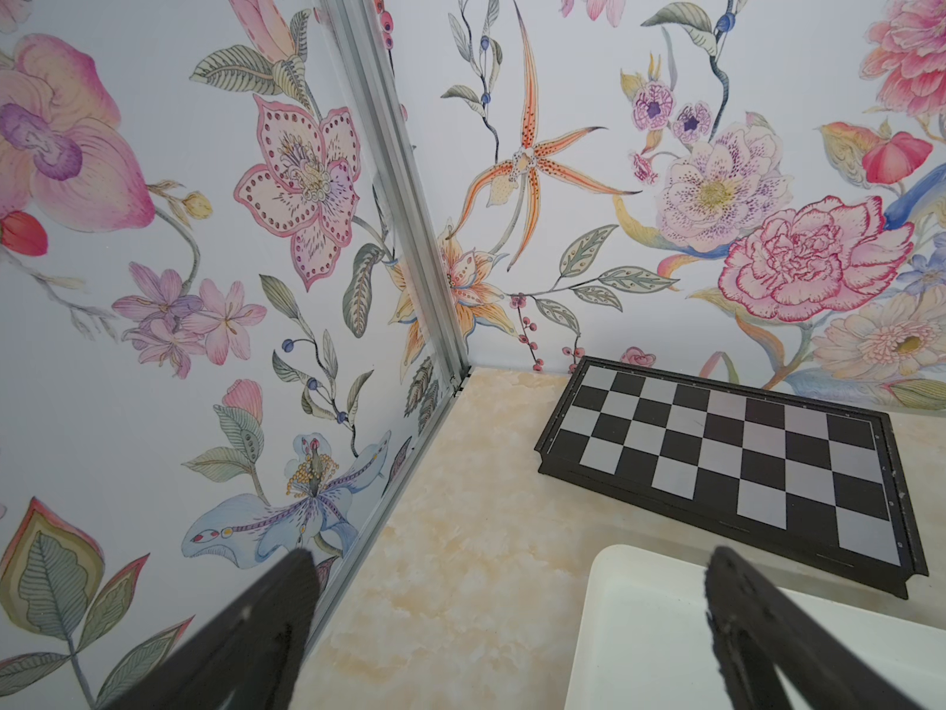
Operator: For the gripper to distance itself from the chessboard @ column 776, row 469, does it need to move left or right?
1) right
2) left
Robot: 2
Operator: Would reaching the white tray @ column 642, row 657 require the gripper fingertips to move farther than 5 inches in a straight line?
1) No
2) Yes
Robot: 2
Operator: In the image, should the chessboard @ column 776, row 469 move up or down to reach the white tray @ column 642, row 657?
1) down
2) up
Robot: 1
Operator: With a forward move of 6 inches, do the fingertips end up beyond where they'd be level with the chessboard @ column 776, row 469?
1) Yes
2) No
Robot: 2
